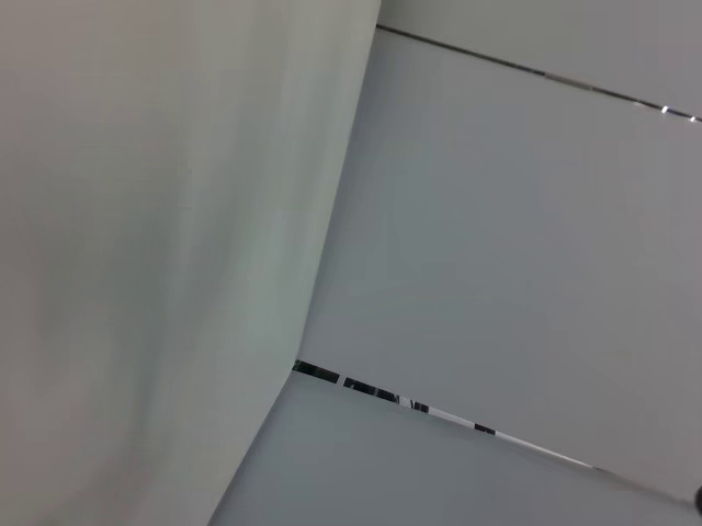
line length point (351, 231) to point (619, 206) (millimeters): 280
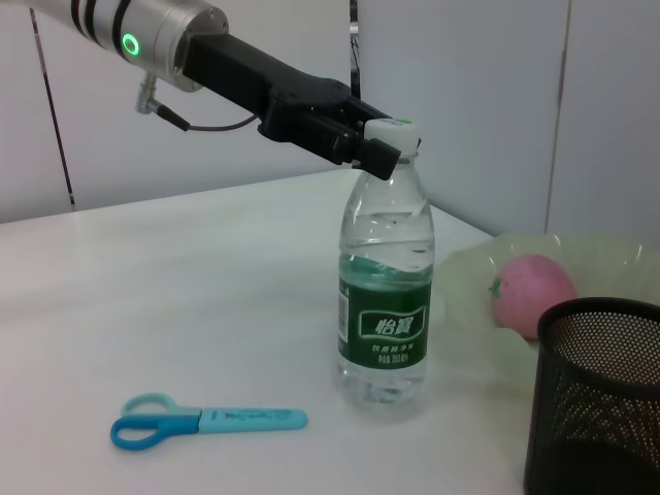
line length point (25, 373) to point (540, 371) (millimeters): 371
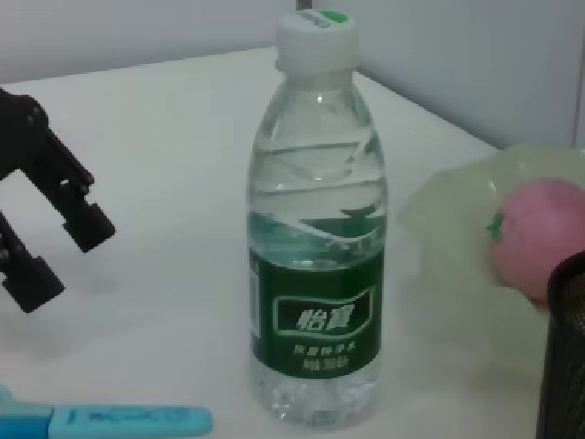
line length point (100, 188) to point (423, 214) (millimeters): 251
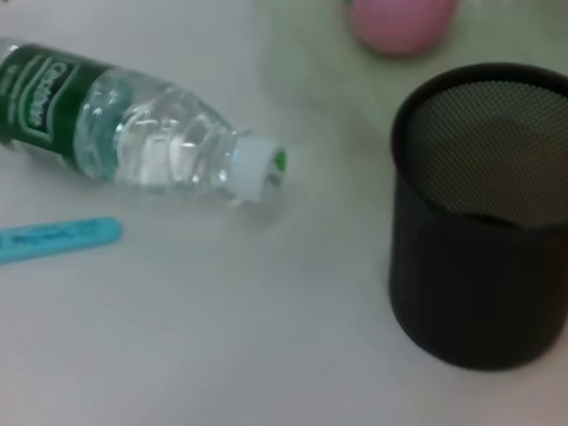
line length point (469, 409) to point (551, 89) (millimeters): 134
